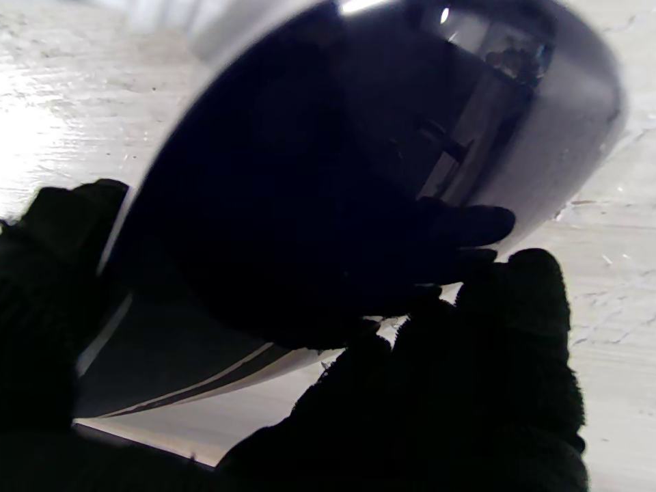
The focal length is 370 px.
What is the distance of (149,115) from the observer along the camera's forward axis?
146 mm

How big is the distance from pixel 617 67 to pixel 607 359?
0.493ft

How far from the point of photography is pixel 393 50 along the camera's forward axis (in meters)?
0.092

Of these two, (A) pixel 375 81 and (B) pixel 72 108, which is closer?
(A) pixel 375 81

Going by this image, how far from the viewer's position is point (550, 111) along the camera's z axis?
0.106 metres

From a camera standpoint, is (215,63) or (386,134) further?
(215,63)

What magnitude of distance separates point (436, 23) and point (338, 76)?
0.028 metres

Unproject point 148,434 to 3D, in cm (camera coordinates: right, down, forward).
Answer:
(-21.6, 22.6, 43.7)

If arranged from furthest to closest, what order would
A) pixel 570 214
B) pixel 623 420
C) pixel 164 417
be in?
pixel 164 417, pixel 623 420, pixel 570 214

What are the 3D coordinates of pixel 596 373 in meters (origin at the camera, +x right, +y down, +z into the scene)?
(0.144, 0.068, 0.202)

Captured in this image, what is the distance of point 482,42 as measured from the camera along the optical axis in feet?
0.310

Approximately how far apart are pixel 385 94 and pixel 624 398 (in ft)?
0.750

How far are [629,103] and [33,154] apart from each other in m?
0.237

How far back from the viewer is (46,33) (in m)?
0.131

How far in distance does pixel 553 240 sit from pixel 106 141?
7.54 inches

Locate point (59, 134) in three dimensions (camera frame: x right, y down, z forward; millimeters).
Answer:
(-119, -49, 161)

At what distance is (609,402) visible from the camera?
0.218m

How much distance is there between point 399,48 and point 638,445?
0.297 meters

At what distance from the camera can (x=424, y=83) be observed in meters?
0.095

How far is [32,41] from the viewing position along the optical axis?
13.4 centimetres

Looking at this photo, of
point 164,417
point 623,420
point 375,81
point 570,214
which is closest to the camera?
point 375,81

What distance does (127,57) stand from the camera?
0.132 m
